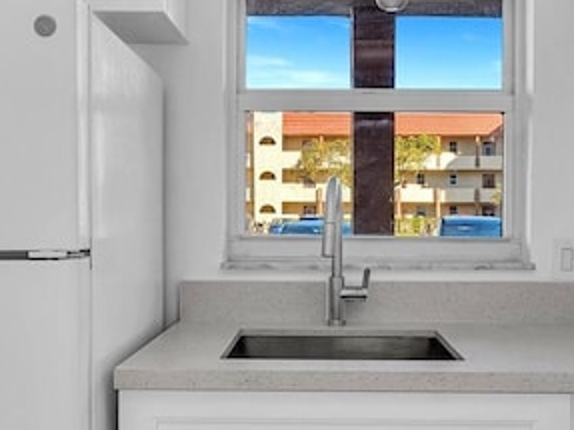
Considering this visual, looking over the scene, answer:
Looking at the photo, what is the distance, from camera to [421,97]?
7.48 feet

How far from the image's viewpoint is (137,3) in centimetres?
189

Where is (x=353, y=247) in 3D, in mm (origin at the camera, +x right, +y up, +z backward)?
(206, -100, -2271)

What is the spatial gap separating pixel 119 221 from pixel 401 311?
2.91ft

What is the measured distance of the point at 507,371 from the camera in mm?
1453

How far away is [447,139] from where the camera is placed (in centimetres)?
231

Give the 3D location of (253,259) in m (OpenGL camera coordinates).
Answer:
(-0.10, -0.14, -2.28)

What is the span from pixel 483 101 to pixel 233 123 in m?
0.77

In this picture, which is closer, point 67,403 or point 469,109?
point 67,403

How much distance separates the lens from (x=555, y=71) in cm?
216

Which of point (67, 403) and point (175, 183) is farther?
point (175, 183)

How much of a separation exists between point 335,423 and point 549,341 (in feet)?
2.17

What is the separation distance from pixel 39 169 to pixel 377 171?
1.19 m

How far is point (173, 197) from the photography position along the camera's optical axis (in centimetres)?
221

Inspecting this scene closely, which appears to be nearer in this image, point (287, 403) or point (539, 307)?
point (287, 403)

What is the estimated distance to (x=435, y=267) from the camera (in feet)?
7.16

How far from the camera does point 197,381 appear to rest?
148 centimetres

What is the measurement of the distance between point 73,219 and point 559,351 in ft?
3.62

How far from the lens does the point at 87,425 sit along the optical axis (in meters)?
1.41

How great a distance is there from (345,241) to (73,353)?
1077mm

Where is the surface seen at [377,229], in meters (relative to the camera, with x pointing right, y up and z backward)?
(0.28, -0.05, -2.31)
